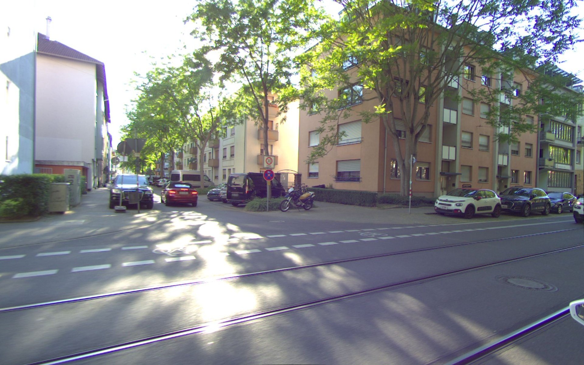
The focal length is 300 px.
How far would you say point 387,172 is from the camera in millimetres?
21565

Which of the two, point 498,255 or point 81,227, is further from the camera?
point 81,227

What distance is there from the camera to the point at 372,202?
58.6ft

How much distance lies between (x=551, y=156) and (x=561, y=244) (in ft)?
126

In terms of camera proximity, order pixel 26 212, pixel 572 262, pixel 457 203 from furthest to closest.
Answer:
1. pixel 457 203
2. pixel 26 212
3. pixel 572 262

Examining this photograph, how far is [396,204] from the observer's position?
17.7 m

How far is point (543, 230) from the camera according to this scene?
10.2m

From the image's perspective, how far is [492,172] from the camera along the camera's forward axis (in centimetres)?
2866

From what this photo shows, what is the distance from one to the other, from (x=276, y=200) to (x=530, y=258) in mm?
12237

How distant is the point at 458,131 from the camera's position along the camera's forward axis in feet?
85.5

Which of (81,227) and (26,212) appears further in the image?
(26,212)

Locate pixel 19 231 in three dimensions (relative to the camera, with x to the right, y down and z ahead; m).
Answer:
(-7.05, 1.16, 7.68)

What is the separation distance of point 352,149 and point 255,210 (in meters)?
10.7

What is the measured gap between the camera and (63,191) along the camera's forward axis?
11.2m

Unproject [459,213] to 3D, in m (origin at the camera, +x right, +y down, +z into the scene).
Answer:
(8.76, 1.47, 15.86)

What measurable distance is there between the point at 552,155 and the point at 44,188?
48438 mm

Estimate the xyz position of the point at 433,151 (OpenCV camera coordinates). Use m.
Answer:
(11.24, -2.55, 24.22)

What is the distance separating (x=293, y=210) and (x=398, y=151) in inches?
323

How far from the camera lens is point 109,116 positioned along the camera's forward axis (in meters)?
52.3

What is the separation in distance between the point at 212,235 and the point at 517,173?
115ft

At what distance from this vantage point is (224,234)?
327 inches

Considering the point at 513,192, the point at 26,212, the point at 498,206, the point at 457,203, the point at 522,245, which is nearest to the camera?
the point at 522,245

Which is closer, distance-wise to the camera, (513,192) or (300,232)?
(300,232)
